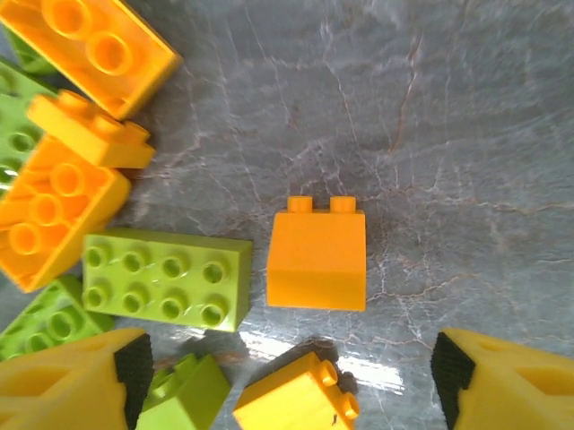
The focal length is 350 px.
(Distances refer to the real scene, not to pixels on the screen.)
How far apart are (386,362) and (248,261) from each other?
0.228 feet

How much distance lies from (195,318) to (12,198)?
86 millimetres

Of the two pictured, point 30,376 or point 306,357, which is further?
point 306,357

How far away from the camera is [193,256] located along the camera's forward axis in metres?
0.130

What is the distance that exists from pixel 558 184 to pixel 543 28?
0.054 metres

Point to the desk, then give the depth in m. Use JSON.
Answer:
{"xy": [448, 107], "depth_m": 0.127}

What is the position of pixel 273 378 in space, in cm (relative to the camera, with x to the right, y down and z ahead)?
(-0.7, 6.9, 14.5)

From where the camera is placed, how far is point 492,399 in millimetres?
68

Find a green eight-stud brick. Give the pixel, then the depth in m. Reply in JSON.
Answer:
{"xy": [166, 278], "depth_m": 0.130}

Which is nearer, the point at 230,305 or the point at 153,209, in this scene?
the point at 230,305

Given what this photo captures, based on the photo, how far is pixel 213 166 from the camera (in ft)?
0.474

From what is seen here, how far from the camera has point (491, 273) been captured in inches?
5.17

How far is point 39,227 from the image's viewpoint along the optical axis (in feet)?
0.453

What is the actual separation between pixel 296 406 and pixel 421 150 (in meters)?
0.109

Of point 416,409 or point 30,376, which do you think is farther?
point 416,409

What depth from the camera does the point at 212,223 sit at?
0.147 metres

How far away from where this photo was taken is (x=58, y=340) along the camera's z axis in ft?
0.511

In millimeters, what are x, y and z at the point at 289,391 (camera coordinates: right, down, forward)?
(-1, 69, 134)

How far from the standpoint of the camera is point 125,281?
136mm
